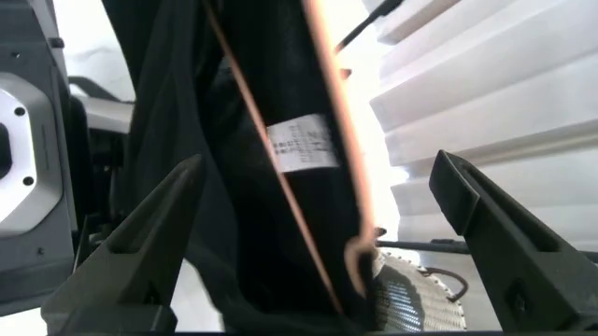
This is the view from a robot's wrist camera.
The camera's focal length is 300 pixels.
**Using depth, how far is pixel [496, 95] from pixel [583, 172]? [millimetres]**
306mm

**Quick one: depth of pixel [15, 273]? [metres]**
Roughly 0.249m.

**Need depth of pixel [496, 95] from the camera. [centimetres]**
91.1cm or so.

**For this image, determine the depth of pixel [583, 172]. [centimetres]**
77.0cm, roughly.

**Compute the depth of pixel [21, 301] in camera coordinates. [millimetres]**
It's 241mm away.

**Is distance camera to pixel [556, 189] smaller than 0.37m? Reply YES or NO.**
NO

